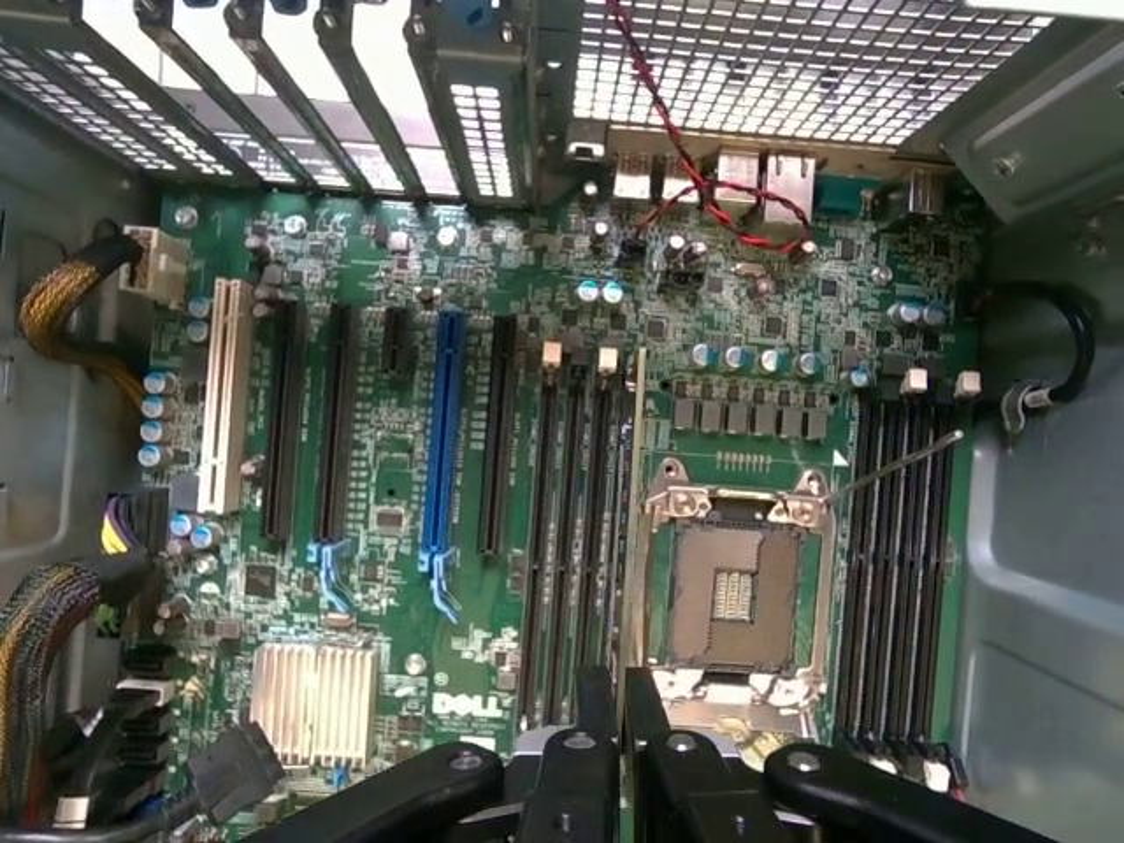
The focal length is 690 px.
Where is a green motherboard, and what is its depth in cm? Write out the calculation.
Position in the image: (380, 596)
Opposite edges: (172, 505), (964, 483)
Size in the image = √((964 − 172)² + (505 − 483)²) = 792 px
Actual size ≈ 31.1 cm
Distance from the camera = focal length × actual size / size in the image = 690 × 31.1 / 792 = 27.1 cm
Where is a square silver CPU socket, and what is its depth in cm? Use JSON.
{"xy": [736, 589], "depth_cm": 27.2}
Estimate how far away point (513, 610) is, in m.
0.270
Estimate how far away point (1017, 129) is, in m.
0.193
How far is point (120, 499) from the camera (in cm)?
24.0
